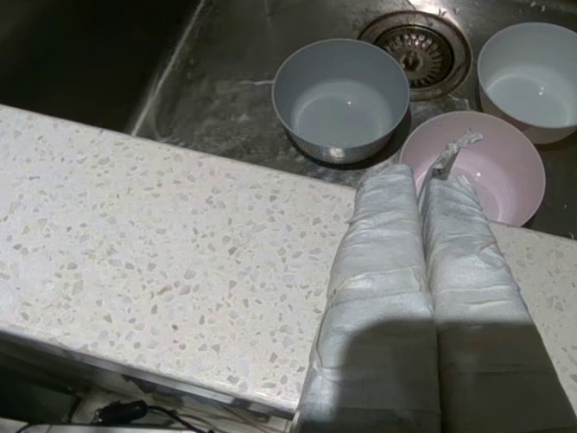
The counter at (x=66, y=200) is how far from the camera?
1) 41.7 centimetres
2) 16.3 centimetres
3) 26.0 centimetres

3

Camera-to-pink bowl at (x=497, y=166) range?
1) 48.7 centimetres
2) 22.5 centimetres

1

Please estimate how far the pink bowl at (x=497, y=166) lies from the counter at (x=66, y=200).
1) 12.7 centimetres
2) 21.6 centimetres
3) 36.8 centimetres
4) 62.7 centimetres

3

If I'm looking through this camera, how far away is the surface at (x=36, y=283)?
1) 24.4 centimetres
2) 13.4 centimetres
3) 7.3 centimetres

1

How far is the surface at (x=331, y=219) from where the picture was taken?
1) 11.2 centimetres
2) 24.5 centimetres

2

Report the depth value at the surface at (x=563, y=53).
1) 111.8 centimetres
2) 53.1 centimetres

2

Which is closer to where the photo was taken from, the surface at (x=113, y=213) or the surface at (x=534, y=194)?
1) the surface at (x=534, y=194)
2) the surface at (x=113, y=213)

2

Q: distance between the surface at (x=534, y=194) and the surface at (x=113, y=213)?
1) 17.3 centimetres
2) 35.9 centimetres

2

